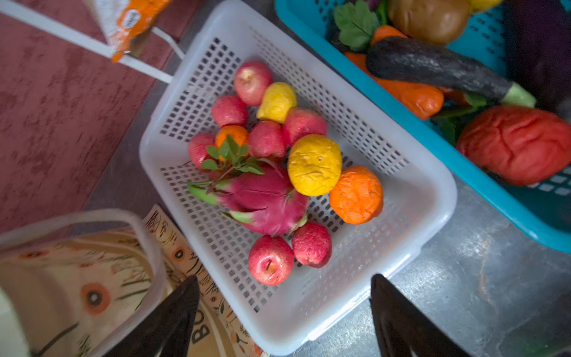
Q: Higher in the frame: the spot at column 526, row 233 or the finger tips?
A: the spot at column 526, row 233
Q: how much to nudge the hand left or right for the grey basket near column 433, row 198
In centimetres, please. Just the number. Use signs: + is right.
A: 13.1
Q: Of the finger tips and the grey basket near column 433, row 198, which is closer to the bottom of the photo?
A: the finger tips
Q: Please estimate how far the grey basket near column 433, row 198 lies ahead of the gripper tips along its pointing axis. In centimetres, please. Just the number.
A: 8.1
